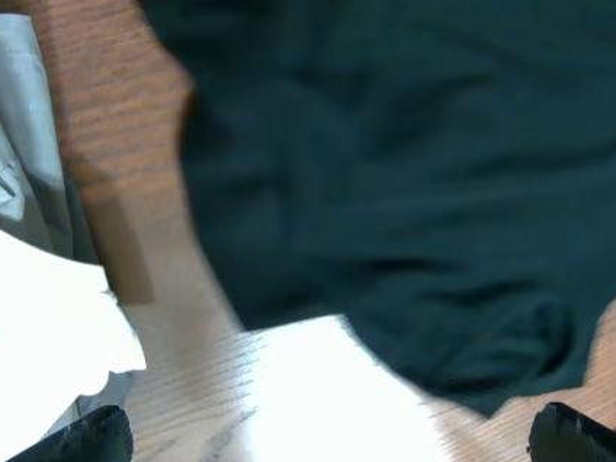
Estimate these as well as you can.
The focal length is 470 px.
depth of the black garment at column 461, row 157
(a) 20.9 inches
(b) 30.0 inches
(c) 14.5 inches
(d) 43.1 inches

(c) 14.5 inches

Should you shift left or right to be lined up with the black garment at column 461, row 157?
(a) right
(b) left

(a) right

